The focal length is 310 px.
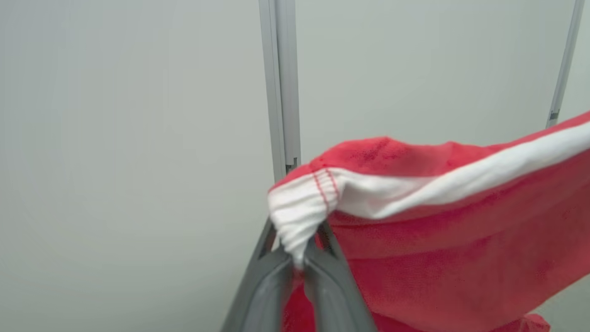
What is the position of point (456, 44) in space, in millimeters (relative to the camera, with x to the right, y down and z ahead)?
(417, -312, 798)

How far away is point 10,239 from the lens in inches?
18.37

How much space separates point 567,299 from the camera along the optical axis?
17.57 inches

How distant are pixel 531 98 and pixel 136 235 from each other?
1190 mm

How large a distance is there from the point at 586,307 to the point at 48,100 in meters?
0.870

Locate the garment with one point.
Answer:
[467,262]

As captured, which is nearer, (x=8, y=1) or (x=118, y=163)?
(x=8, y=1)

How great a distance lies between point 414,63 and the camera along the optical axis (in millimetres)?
776

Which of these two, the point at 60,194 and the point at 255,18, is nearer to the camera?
the point at 60,194

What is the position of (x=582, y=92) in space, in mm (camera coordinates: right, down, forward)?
(866, -226, 891)

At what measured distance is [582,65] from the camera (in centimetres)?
87.5

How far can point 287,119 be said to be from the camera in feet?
2.160

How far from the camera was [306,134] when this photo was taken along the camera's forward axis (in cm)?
68.9

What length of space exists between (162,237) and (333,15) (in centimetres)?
55.4

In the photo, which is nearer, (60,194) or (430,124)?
(60,194)

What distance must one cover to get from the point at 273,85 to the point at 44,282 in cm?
53.5

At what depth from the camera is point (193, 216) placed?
23.82 inches

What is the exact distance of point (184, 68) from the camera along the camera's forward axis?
534 mm
